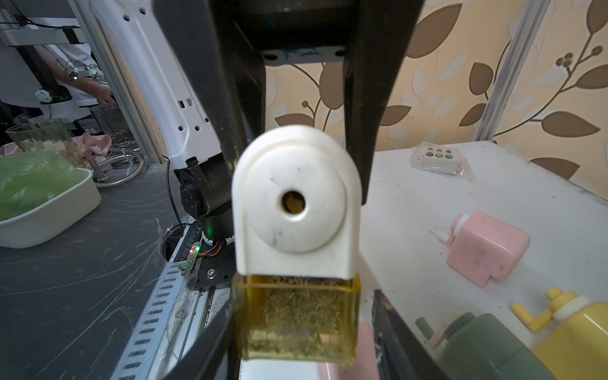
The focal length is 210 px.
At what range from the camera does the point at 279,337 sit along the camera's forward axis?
0.292 ft

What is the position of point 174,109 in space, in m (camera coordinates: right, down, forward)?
(-0.161, -0.086, 0.254)

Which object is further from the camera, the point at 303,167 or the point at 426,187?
the point at 426,187

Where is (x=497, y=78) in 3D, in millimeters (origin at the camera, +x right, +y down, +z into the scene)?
(559, -301, 631)

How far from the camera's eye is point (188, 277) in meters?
0.315

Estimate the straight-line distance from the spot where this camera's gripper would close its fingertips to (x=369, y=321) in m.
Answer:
0.214

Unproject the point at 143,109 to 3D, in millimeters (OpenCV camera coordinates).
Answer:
(-445, -193, 570)

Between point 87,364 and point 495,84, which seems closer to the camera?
point 87,364

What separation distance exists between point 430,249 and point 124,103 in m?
0.756

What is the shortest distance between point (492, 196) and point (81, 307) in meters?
0.731

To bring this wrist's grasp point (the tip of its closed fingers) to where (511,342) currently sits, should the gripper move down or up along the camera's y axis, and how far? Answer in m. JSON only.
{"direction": "down", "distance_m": 0.066}

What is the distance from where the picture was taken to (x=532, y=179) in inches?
19.22

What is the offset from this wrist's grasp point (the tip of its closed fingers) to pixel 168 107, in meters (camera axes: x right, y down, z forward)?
(-0.167, -0.138, 0.156)

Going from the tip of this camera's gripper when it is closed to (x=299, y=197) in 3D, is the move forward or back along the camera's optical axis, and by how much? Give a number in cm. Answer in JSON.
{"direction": "back", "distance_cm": 2.4}

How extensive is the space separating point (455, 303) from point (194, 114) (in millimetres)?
404

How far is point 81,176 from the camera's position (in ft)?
1.478

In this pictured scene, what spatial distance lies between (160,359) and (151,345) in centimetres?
2.1

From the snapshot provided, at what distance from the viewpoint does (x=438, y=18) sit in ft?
1.763

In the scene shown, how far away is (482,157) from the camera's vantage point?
1.900ft

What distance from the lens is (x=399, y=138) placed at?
2.259 ft

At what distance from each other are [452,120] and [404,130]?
6.29 inches

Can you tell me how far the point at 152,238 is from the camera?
0.390 meters

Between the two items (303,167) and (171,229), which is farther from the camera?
(171,229)

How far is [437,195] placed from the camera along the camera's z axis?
460mm

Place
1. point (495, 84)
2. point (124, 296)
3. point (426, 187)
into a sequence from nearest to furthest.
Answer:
point (124, 296)
point (426, 187)
point (495, 84)

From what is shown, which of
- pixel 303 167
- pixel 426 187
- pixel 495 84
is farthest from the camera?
pixel 495 84

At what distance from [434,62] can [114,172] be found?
3.047 feet
